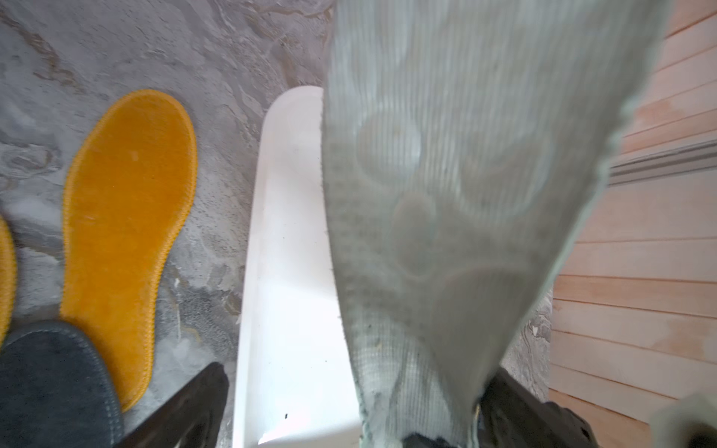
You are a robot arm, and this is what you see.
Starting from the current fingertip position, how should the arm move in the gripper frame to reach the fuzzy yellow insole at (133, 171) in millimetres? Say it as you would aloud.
Left: one hundred seventy-two millimetres, up: thirty-seven millimetres, forward: one hundred thirty-three millimetres
